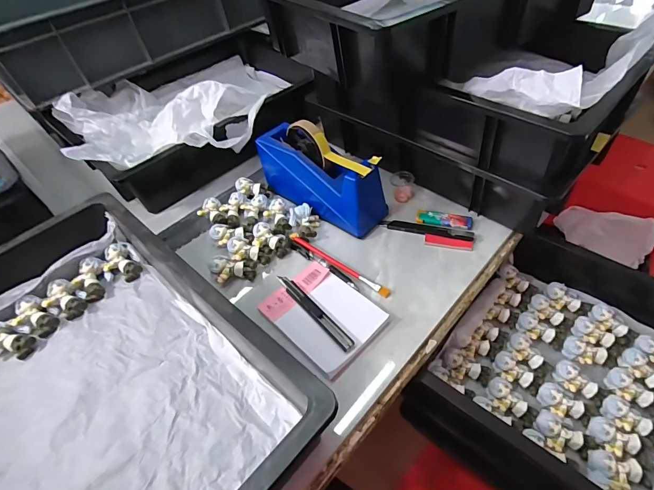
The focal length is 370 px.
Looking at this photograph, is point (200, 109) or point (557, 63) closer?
point (557, 63)

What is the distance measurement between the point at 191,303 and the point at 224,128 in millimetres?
307

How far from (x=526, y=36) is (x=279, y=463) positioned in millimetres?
630

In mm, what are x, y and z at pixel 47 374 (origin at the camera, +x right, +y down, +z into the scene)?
(-335, 157, 482)

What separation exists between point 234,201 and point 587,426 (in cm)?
56.9

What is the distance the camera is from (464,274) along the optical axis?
454mm

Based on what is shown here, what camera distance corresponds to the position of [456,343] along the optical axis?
19.89 inches

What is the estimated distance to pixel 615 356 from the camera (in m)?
0.469

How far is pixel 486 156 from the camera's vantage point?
0.433 meters

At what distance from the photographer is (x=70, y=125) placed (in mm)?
671

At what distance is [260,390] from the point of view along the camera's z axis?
1.290ft

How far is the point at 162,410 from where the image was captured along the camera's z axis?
408mm

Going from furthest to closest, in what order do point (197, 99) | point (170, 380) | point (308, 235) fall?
point (197, 99) → point (308, 235) → point (170, 380)

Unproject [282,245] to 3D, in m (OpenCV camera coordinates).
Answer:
(-0.060, 0.000, 0.520)

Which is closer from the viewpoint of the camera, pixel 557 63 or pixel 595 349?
pixel 595 349

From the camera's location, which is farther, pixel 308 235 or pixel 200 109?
pixel 200 109

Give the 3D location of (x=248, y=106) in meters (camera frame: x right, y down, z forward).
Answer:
(-0.132, -0.238, 0.649)

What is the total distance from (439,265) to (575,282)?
0.865 feet

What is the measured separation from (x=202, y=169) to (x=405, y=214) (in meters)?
0.404

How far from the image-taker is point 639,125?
174.1 cm

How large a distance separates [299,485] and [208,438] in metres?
0.103

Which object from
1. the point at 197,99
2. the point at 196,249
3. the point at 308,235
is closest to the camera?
the point at 308,235

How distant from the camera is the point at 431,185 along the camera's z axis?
59.0 cm
